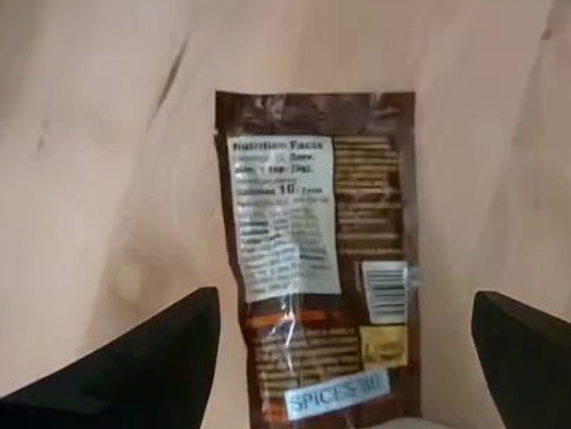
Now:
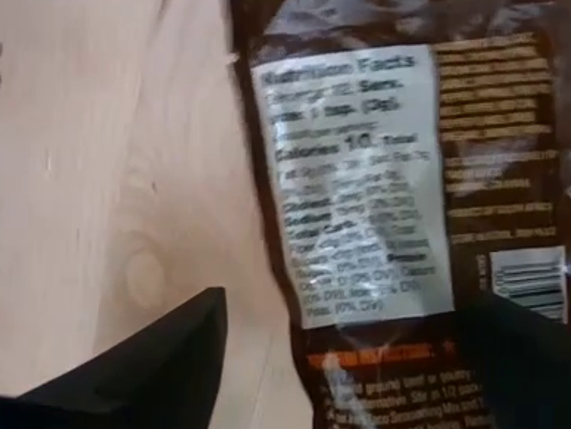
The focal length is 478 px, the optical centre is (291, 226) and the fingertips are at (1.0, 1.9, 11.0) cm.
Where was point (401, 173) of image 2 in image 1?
[310, 209]
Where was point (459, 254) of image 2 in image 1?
[344, 260]
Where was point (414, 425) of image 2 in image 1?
[310, 358]
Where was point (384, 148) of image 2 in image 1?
[302, 194]
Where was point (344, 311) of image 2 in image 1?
[273, 290]
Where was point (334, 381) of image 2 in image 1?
[263, 334]
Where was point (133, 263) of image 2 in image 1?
[123, 268]
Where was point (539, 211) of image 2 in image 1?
[391, 238]
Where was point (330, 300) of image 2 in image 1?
[265, 283]
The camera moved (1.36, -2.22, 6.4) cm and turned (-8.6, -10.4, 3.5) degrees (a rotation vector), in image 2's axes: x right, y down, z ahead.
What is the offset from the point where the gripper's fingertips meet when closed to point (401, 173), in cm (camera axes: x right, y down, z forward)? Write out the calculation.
Same point in image 1: (310, 209)
Lens distortion: small
Corrected for the turn = (310, 209) rotated by (8.6, 10.4, -3.5) degrees = (396, 131)
Disparity in y = 131 − 173 = -42 px
Pixels from centre = 131 − 226 = -95 px
Depth = (focal length × move down − pixels from centre × move ahead) ÷ disparity = (478 × (-2.22) − (-95) × 6.4) ÷ (-42) = (-1061.16 − (-608)) ÷ (-42) = -453.16 ÷ (-42) = 10.8 cm
Right of the camera = (x − centre x) × depth ÷ focal length = (401 − 291) × 10.8 ÷ 478 = 2.5 cm
Down from the camera = (y − centre y) × depth ÷ focal length = (173 − 226) × 10.8 ÷ 478 = -1.2 cm
Offset = (right, down, depth) − fingertips = (2.5, -1.2, 10.8) − (1.0, 1.9, 11.0) = (1.5, -3.1, -0.2) cm
Between the fingers? no
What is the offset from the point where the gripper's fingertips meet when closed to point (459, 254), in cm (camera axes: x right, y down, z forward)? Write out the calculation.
Same point in image 1: (344, 260)
Lens distortion: small
Corrected for the turn = (344, 260) rotated by (8.6, 10.4, -3.5) degrees = (435, 182)
Disparity in y = 182 − 254 = -72 px
Pixels from centre = 182 − 226 = -44 px
Depth = (focal length × move down − pixels from centre × move ahead) ÷ disparity = (478 × (-2.22) − (-44) × 6.4) ÷ (-72) = (-1061.16 − (-281.6)) ÷ (-72) = -779.56 ÷ (-72) = 10.8 cm
Right of the camera = (x − centre x) × depth ÷ focal length = (459 − 291) × 10.8 ÷ 478 = 3.8 cm
Down from the camera = (y − centre y) × depth ÷ focal length = (254 − 226) × 10.8 ÷ 478 = 0.6 cm
Offset = (right, down, depth) − fingertips = (3.8, 0.6, 10.8) − (1.0, 1.9, 11.0) = (2.8, -1.3, -0.2) cm
Between the fingers? maybe
